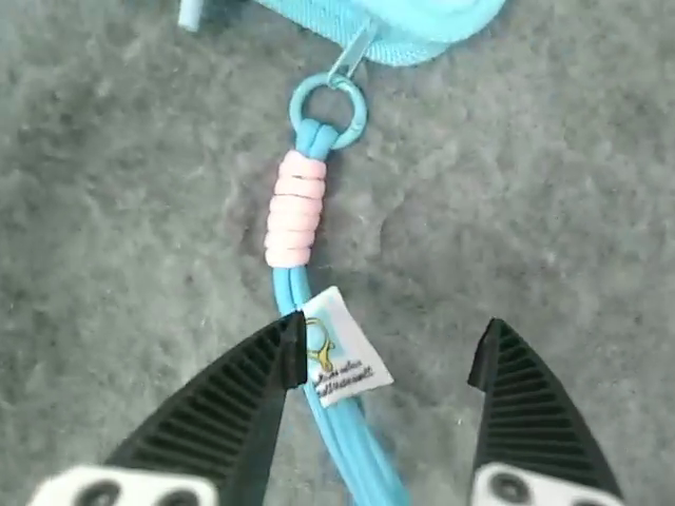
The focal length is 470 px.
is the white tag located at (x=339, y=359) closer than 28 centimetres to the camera yes
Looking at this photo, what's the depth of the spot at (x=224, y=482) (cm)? 7.8 centimetres
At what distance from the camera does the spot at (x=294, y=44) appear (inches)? 5.7 inches
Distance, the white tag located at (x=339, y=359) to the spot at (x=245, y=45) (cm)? 9.7 centimetres
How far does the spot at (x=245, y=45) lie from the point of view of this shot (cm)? 14.4 centimetres
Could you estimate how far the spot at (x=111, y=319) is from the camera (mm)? 157 millimetres
